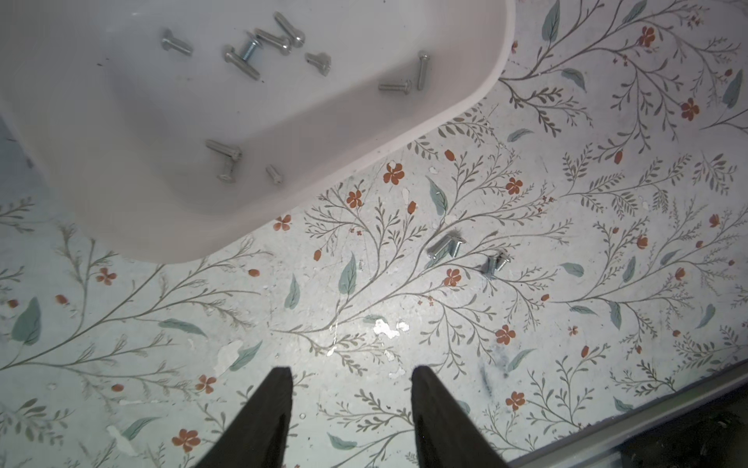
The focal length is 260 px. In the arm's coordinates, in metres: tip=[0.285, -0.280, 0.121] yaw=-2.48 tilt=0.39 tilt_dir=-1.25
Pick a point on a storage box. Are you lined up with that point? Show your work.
Storage box: pixel (344, 133)
Going straight down, the gripper lands at: (338, 284)
Gap right in the image ≈ 0.005 m
Gap up in the image ≈ 0.109 m
Image right, in the arm's axes = (cos(yaw), sin(yaw)) = (cos(-2.48), sin(-2.48)) = (-0.789, -0.614)
Image up, in the arm's axes = (-sin(yaw), cos(yaw)) = (0.614, -0.789)
Move = gap right × image right + gap up × image up = 0.005 × (-0.789, -0.614) + 0.109 × (0.614, -0.789) = (0.063, -0.089) m
Goal = tip + move = (0.285, -0.280) + (0.063, -0.089) = (0.348, -0.369) m
Distance to move = √(0.063² + (-0.089)²) = 0.109 m
Lined up (within 0.02 m)? 0.109 ≥ 0.02, so no
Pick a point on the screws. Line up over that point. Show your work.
Screws: pixel (246, 67)
Going straight down, the gripper lands at: (338, 284)
Gap right in the image ≈ -0.062 m
Gap up in the image ≈ 0.147 m
Image right, in the arm's axes = (cos(yaw), sin(yaw)) = (cos(-2.48), sin(-2.48)) = (-0.789, -0.614)
Image up, in the arm's axes = (-sin(yaw), cos(yaw)) = (0.614, -0.789)
Move = gap right × image right + gap up × image up = -0.062 × (-0.789, -0.614) + 0.147 × (0.614, -0.789) = (0.139, -0.078) m
Goal = tip + move = (0.285, -0.280) + (0.139, -0.078) = (0.424, -0.358) m
Distance to move = √(0.139² + (-0.078)²) = 0.159 m
Lined up already (within 0.02 m)? 0.159 ≥ 0.02, so no
